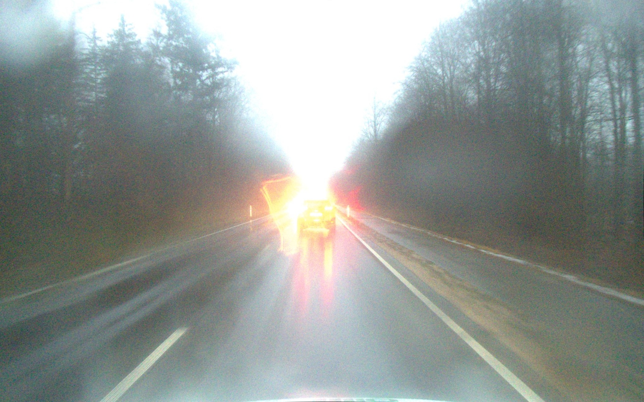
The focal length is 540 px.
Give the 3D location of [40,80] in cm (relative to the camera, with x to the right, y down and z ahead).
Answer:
(-887, -344, 1674)

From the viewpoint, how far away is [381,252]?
1568 cm

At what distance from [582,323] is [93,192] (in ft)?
100

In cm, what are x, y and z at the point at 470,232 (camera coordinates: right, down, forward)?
(854, 199, 3228)

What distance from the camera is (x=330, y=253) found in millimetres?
23373

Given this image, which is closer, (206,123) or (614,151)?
(614,151)

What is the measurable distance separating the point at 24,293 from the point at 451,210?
102ft

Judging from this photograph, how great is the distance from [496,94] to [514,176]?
4.01m

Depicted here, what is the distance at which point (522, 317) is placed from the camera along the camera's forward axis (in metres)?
7.58

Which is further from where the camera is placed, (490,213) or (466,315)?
(490,213)

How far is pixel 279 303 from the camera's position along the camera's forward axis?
7.83 metres

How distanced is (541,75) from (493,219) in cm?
848

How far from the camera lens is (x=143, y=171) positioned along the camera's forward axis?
33.1 m

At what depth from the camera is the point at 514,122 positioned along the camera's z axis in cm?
2561

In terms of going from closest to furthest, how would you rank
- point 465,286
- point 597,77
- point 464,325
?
point 464,325 < point 465,286 < point 597,77

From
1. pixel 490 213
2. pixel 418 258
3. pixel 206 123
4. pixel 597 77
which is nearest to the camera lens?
pixel 418 258

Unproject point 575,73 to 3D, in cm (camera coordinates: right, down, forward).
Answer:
(1028, -492, 2243)

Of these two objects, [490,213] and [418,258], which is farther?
[490,213]

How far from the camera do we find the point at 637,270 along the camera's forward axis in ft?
55.6

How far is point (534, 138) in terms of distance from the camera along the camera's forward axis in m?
22.9

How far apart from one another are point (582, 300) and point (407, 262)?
5226mm

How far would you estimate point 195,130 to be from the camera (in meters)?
65.3

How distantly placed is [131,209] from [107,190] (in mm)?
2367
